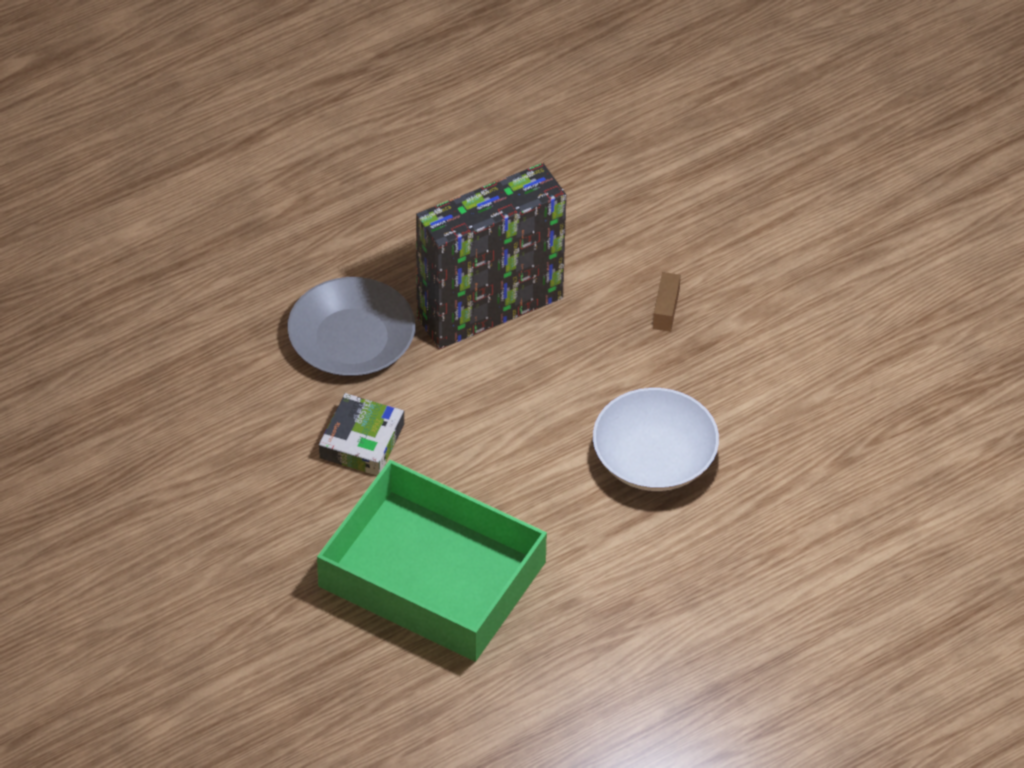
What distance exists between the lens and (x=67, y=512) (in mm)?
4860

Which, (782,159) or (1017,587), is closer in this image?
(1017,587)

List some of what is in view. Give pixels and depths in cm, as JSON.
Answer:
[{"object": "box", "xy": [361, 434], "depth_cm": 490.3}, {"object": "bowl", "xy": [655, 438], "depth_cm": 493.5}]

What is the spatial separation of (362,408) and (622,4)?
779 millimetres

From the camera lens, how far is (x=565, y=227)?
16.304ft

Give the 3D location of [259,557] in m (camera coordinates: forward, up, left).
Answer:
(4.822, -0.205, 0.299)

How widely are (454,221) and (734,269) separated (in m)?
0.41

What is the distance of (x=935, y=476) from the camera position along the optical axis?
4908 millimetres

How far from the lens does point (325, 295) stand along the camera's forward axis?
16.579 ft

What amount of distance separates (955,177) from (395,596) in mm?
996

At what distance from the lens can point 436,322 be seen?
4989 mm

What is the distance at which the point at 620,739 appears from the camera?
4.67 metres

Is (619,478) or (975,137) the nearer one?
(619,478)

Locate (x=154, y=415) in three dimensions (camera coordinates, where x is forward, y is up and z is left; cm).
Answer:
(495.3, -3.8, 43.5)

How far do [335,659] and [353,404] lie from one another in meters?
0.36

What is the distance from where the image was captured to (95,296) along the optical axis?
507.0 cm

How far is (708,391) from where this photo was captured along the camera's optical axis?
16.359ft
